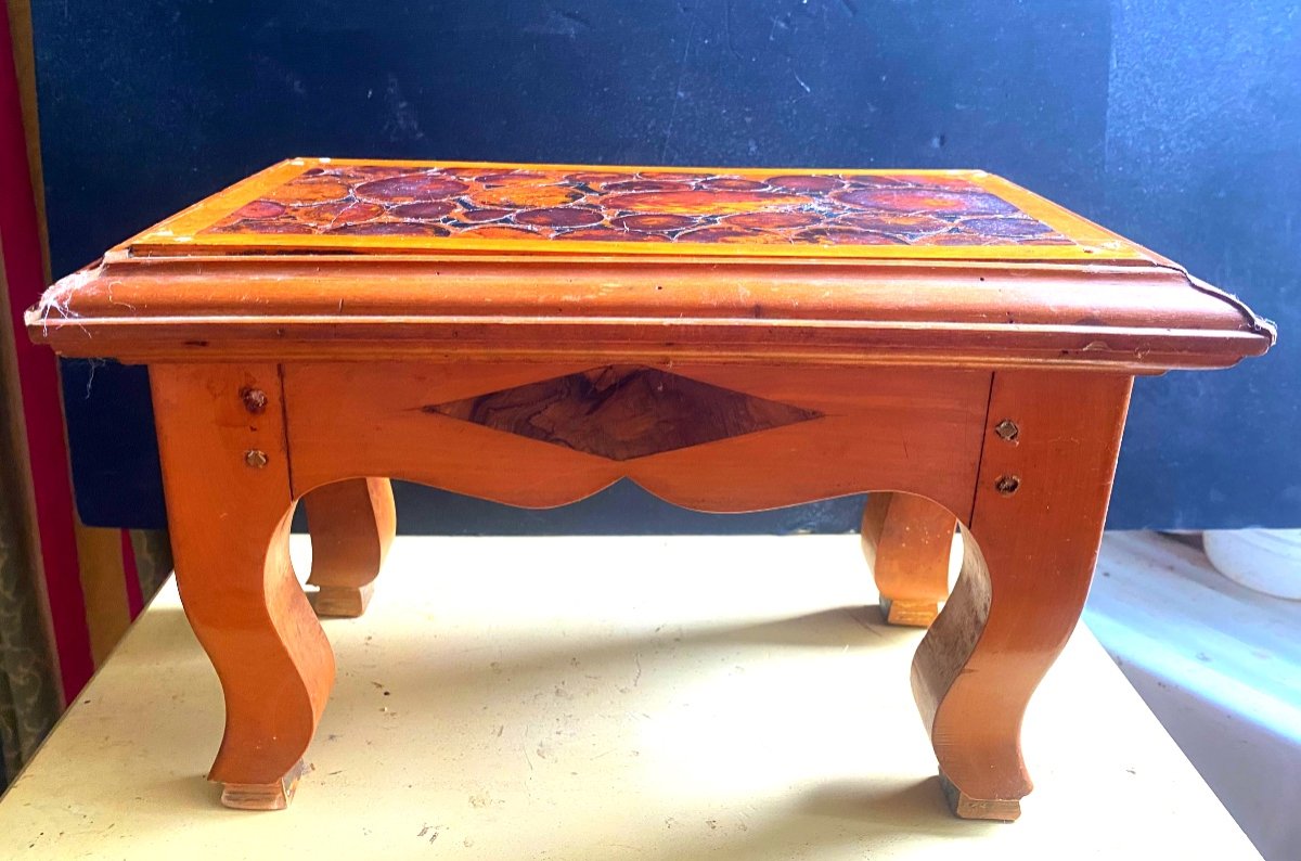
How much depth separates the wooden footstool seen at 646,396 from the surface at 1027,115 in centimeters? A rough figure will do. -> 23
How much depth separates the diamond-shaped wood inlay seen at 623,412 from the surface at 577,136 in centimeters? A rough figure will do. -> 23
Estimate the distance between the camera and the surface at 176,80. Use centimeters. A rough figure will do. -> 68
please estimate depth for the surface at 857,646
Use centimeters. A rough figure will do. -> 67
Checking: how far is the wooden footstool seen at 646,396 from the diamond-shaped wood inlay seen at 623,412 in centimeters? A rough figure will do. -> 1
